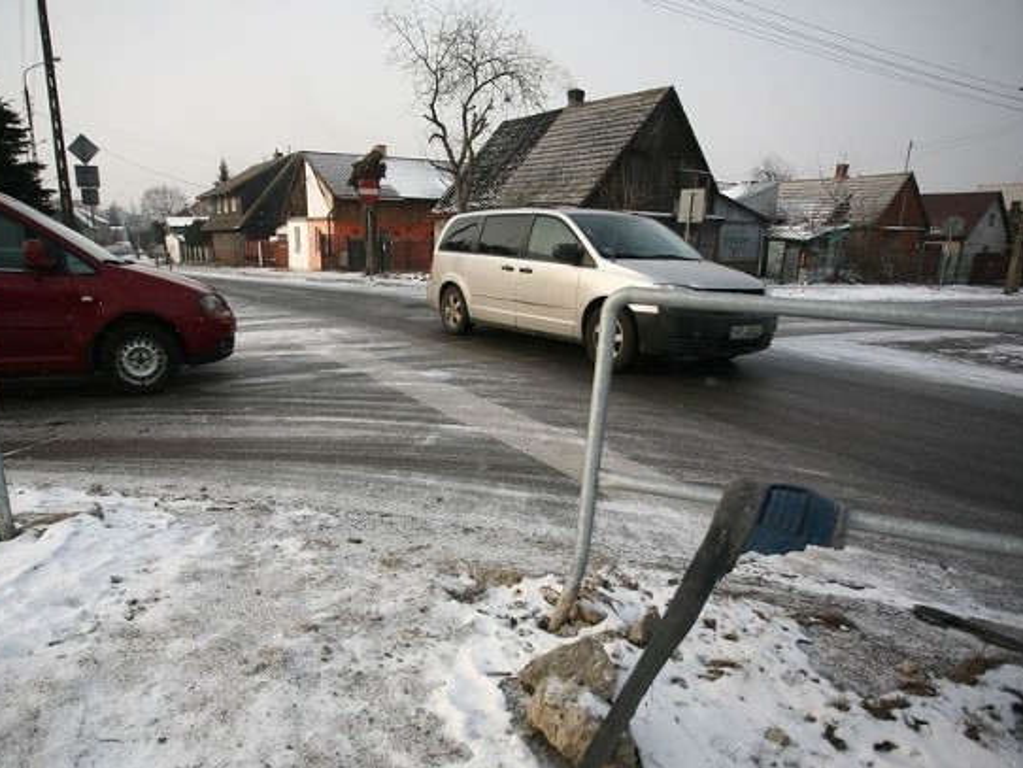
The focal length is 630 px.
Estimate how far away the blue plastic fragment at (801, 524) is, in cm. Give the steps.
Edges: (750, 530), (846, 529)
True span ≈ 23.3 cm
Apparent span = √((846 − 750)² + (530 − 529)²) = 96 px
Depth = focal length × true span ÷ apparent span = 630 × 23.3 ÷ 96 = 152.9 cm
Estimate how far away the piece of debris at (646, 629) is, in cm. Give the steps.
Edges: (655, 606), (632, 644)
True span ≈ 15.6 cm
Apparent span = √((655 − 632)² + (644 − 606)²) = 44 px
Depth = focal length × true span ÷ apparent span = 630 × 15.6 ÷ 44 = 223.4 cm
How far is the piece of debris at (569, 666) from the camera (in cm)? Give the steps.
Edges: (516, 673), (617, 683)
True span ≈ 31.6 cm
Apparent span = √((617 − 516)² + (683 − 673)²) = 101 px
Depth = focal length × true span ÷ apparent span = 630 × 31.6 ÷ 101 = 197.1 cm
